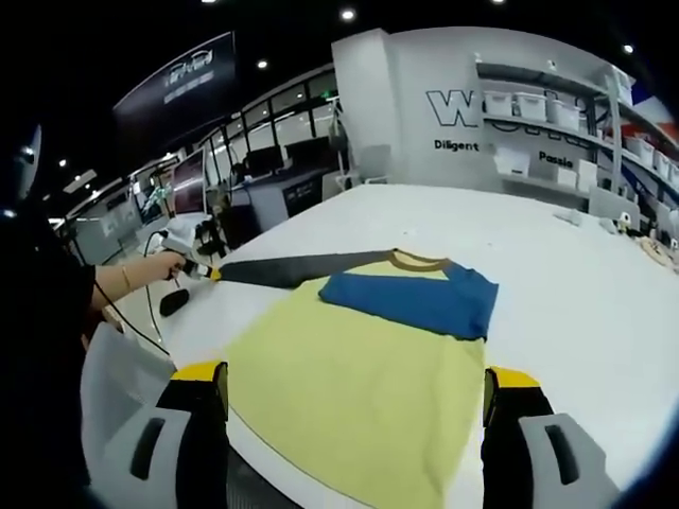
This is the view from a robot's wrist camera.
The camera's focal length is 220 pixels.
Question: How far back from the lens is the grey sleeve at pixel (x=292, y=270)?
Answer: 49.4 centimetres, roughly.

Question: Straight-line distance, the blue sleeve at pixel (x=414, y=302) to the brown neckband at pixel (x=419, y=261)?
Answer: Roughly 13.2 centimetres in a straight line.

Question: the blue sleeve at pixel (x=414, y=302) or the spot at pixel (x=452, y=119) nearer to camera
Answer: Pretty sure it's the blue sleeve at pixel (x=414, y=302).

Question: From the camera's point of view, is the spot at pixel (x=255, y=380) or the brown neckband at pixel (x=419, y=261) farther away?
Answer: Farther: the brown neckband at pixel (x=419, y=261)

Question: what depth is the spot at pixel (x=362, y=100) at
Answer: Maybe 209.0 centimetres.

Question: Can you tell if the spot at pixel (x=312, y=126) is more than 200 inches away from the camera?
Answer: No.

